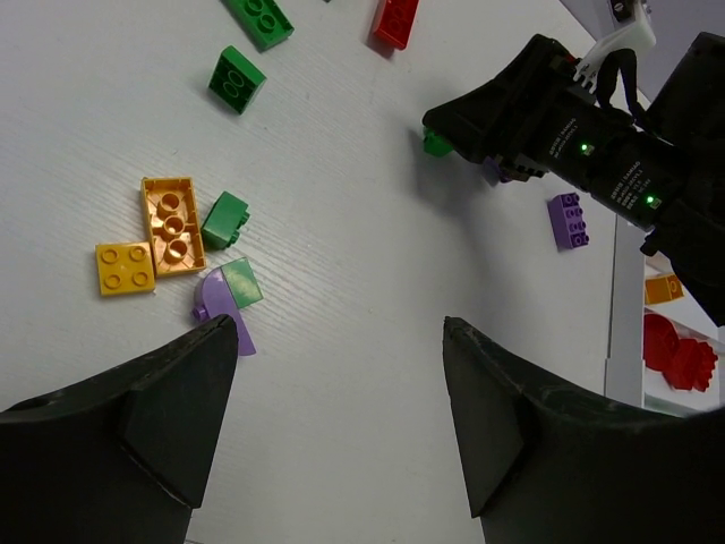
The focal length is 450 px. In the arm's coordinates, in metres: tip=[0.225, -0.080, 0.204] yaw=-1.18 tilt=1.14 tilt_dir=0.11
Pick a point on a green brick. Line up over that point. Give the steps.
Green brick: at (238, 272)
Where the gripper would land: (205, 341)
Gap right in the picture ~ 0.012 m
Gap up in the picture ~ 0.045 m
Picture right, in the arm's axes = (cos(yaw), sin(yaw)) = (cos(-1.18), sin(-1.18)) = (0.381, -0.925)
Picture up, in the arm's axes = (-sin(yaw), cos(yaw)) = (0.925, 0.381)
Move = gap right * picture right + gap up * picture up = 0.012 * (0.381, -0.925) + 0.045 * (0.925, 0.381) = (0.046, 0.006) m
New position = tip + move = (0.225, -0.080) + (0.046, 0.006) = (0.271, -0.074) m
Distance to move = sqrt(0.046**2 + 0.006**2) = 0.046 m
Lined up before moving (within 0.02 m)? 0.046 >= 0.02, so no
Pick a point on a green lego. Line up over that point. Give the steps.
Green lego: at (238, 79)
Where the gripper would land: (205, 341)
Gap right in the picture ~ 0.002 m
Gap up in the picture ~ 0.184 m
Picture right, in the arm's axes = (cos(yaw), sin(yaw)) = (cos(-1.18), sin(-1.18)) = (0.381, -0.925)
Picture up, in the arm's axes = (-sin(yaw), cos(yaw)) = (0.925, 0.381)
Move = gap right * picture right + gap up * picture up = 0.002 * (0.381, -0.925) + 0.184 * (0.925, 0.381) = (0.171, 0.068) m
New position = tip + move = (0.225, -0.080) + (0.171, 0.068) = (0.396, -0.012) m
Distance to move = sqrt(0.171**2 + 0.068**2) = 0.184 m
Lined up before moving (within 0.02 m)? 0.184 >= 0.02, so no
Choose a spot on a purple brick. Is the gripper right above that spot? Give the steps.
Purple brick: at (564, 210)
Where the gripper would land: (205, 341)
Gap right in the picture ~ 0.374 m
Gap up in the picture ~ 0.153 m
Picture right, in the arm's axes = (cos(yaw), sin(yaw)) = (cos(-1.18), sin(-1.18)) = (0.381, -0.925)
Picture up, in the arm's axes = (-sin(yaw), cos(yaw)) = (0.925, 0.381)
Move = gap right * picture right + gap up * picture up = 0.374 * (0.381, -0.925) + 0.153 * (0.925, 0.381) = (0.284, -0.288) m
New position = tip + move = (0.225, -0.080) + (0.284, -0.288) = (0.509, -0.368) m
Distance to move = sqrt(0.284**2 + (-0.288)**2) = 0.404 m
Lined up (within 0.02 m)? 0.404 >= 0.02, so no
